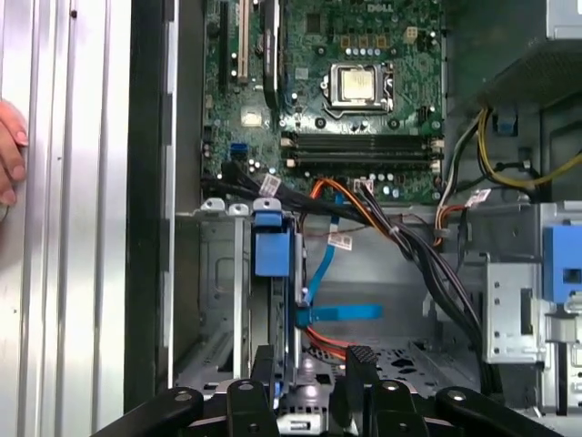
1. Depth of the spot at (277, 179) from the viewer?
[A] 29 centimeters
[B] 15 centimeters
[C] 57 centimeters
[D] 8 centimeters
[A]
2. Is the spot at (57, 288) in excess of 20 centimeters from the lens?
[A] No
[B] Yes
[B]
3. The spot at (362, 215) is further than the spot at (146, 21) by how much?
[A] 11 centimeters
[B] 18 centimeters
[A]
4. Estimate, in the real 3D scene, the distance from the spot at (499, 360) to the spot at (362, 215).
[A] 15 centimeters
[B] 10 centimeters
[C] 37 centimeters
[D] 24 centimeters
[A]
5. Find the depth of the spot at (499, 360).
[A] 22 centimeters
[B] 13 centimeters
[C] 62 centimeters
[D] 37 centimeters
[A]
